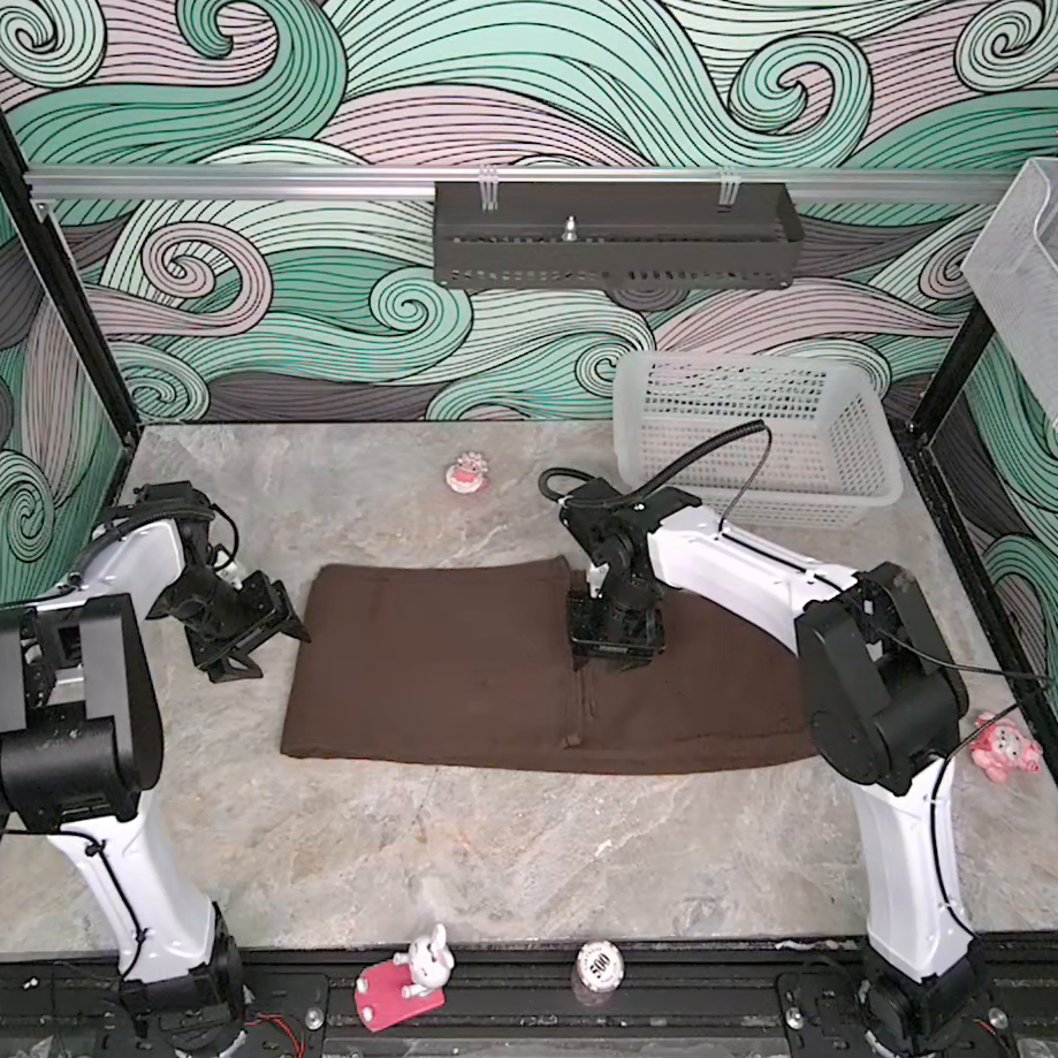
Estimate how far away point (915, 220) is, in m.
1.047
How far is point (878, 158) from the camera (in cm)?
98.3
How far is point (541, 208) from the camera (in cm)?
98.6
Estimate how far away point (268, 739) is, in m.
0.930
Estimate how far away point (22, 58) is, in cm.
88.7
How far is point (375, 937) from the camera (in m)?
0.793
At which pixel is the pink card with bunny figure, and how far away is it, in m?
(408, 986), 0.721 m
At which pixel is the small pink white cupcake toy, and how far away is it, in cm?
(469, 474), 114.7 cm
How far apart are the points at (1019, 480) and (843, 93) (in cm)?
54.1
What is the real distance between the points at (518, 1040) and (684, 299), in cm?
88.4
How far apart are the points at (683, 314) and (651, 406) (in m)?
0.151
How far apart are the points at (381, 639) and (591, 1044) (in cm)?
46.5
